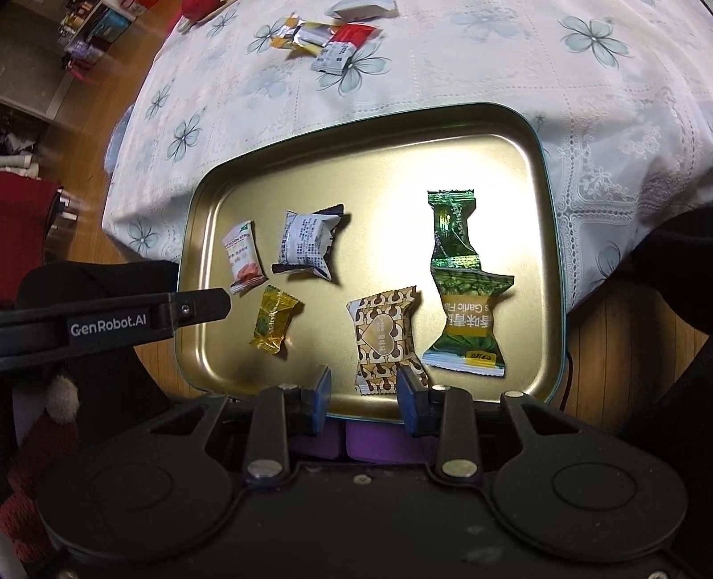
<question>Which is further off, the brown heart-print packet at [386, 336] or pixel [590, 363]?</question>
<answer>pixel [590, 363]</answer>
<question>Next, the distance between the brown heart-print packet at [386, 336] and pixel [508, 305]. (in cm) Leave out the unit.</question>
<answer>8.3</answer>
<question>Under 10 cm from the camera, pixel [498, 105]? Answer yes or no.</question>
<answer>No.</answer>
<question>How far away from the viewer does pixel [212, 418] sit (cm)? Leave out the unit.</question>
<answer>7.2</answer>
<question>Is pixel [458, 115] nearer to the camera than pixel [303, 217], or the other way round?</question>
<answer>pixel [458, 115]</answer>
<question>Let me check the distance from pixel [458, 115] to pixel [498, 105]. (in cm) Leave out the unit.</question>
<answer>3.2</answer>
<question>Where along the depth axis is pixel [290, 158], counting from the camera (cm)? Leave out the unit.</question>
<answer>27.6</answer>
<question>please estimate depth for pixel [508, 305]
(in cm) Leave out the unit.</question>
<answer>20.5</answer>
